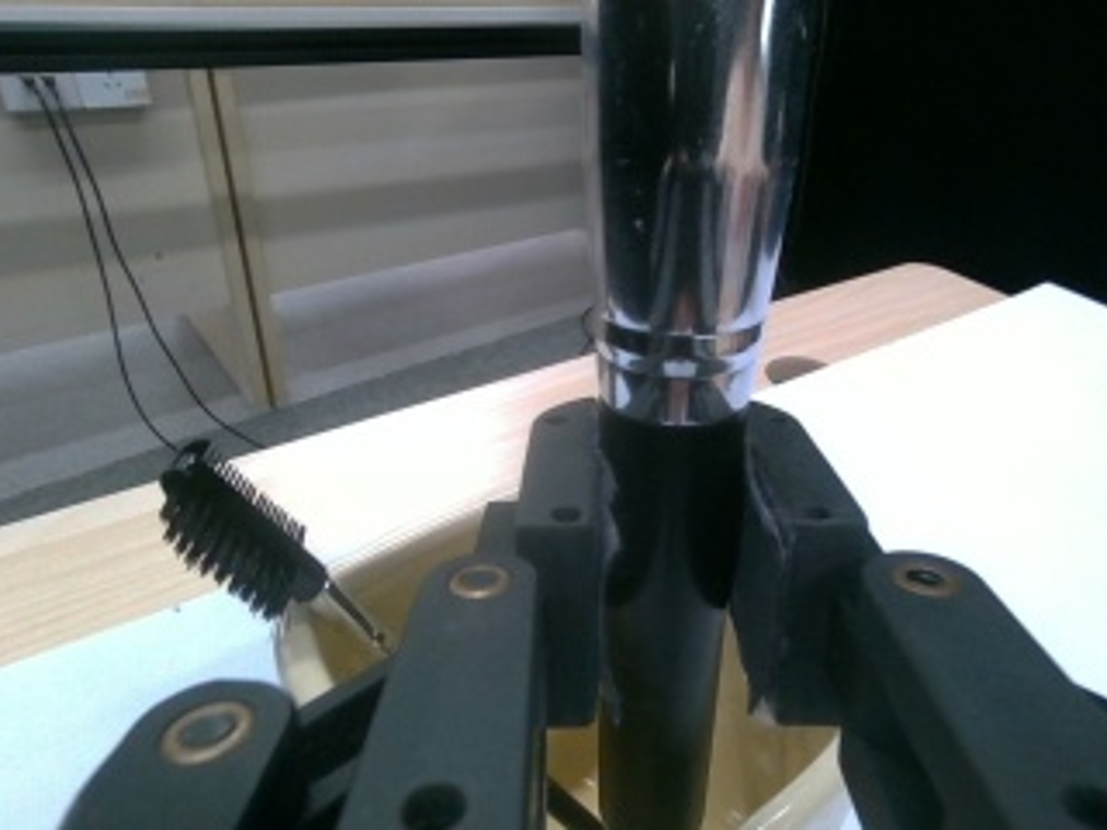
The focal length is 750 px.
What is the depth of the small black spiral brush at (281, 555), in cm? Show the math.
True size ≈ 1.3 cm
Edge pixels: (243, 599), (302, 532)
Size in the image = √((302 - 243)² + (599 - 532)²) = 89 px
Depth = focal length × true size / size in the image = 750 × 1.3 / 89 = 11.0 cm
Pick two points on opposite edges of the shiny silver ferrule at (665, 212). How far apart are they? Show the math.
True size ≈ 1.9 cm
Edge pixels: (589, 212), (787, 212)
Size in the image = 787 - 589 = 198 px
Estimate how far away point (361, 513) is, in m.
0.317
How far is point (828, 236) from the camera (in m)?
1.384
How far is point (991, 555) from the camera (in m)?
0.308
